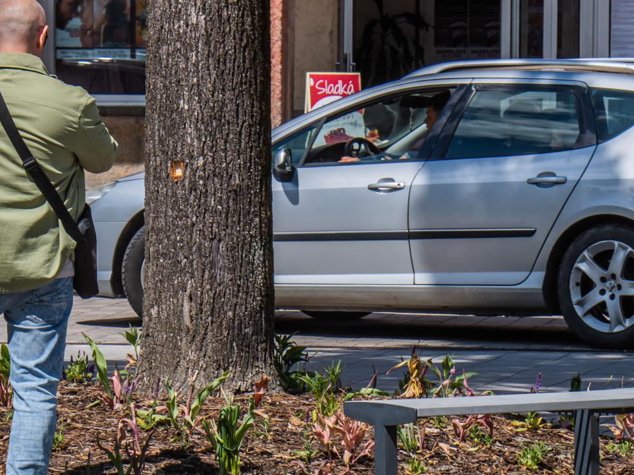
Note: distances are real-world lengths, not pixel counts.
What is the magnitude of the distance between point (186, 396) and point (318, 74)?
17.6 metres

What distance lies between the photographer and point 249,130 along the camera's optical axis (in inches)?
466

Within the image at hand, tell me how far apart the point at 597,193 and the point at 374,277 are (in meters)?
1.65

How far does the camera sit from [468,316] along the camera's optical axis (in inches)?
856

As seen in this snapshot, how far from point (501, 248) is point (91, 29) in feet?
63.0

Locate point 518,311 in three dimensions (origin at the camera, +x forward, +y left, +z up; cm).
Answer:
(1820, -121, -45)

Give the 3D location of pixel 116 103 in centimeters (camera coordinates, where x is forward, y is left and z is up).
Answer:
(3568, 235, 157)

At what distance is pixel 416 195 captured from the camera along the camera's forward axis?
18.0 m

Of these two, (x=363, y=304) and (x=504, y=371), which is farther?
(x=363, y=304)

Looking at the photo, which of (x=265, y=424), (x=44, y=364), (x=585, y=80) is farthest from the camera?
(x=585, y=80)

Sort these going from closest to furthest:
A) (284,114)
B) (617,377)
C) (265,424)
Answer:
1. (265,424)
2. (617,377)
3. (284,114)

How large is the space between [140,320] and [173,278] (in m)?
8.57

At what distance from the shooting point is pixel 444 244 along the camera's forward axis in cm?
1796

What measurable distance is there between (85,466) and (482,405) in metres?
1.47

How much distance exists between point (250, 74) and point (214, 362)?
113cm

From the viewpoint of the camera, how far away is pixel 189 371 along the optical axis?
1181cm

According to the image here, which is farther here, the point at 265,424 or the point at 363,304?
the point at 363,304

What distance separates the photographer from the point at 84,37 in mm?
36425

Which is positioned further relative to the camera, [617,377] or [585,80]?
[585,80]

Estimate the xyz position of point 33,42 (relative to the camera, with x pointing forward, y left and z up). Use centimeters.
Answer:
(911, 85, 59)

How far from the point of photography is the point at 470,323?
20789mm

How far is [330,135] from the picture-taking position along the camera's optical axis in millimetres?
19351

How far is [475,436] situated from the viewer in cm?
1139
